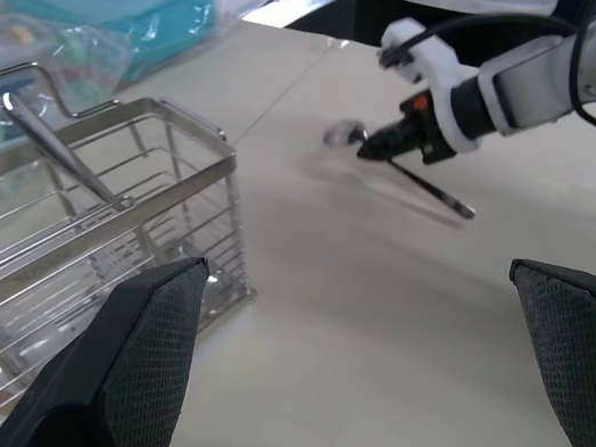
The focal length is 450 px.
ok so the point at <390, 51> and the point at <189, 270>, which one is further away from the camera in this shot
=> The point at <390, 51>
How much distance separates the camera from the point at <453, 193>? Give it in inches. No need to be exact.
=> 17 inches
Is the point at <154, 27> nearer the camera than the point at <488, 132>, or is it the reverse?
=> The point at <488, 132>
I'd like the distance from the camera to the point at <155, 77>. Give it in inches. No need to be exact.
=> 24 inches
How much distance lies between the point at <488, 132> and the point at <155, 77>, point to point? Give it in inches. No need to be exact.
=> 18 inches
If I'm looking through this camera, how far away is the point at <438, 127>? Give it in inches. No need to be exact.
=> 14 inches
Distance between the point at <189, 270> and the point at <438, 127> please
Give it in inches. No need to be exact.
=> 12 inches
